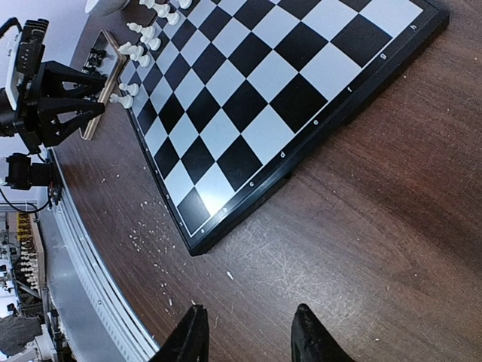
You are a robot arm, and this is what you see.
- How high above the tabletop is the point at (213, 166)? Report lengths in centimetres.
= 1.7
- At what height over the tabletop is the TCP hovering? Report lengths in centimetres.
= 9.5
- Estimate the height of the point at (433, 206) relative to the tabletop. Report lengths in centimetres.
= 0.0
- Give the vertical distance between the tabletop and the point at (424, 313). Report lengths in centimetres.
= 0.0
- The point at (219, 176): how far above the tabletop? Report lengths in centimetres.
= 1.7
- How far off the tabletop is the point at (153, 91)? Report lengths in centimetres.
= 1.7
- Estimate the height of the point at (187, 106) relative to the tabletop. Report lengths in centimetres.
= 1.7
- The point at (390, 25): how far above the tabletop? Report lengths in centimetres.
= 1.7
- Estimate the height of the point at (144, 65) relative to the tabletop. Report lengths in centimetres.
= 2.1
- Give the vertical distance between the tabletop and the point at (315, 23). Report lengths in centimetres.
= 1.8
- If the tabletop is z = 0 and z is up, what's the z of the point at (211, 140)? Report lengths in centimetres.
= 1.7
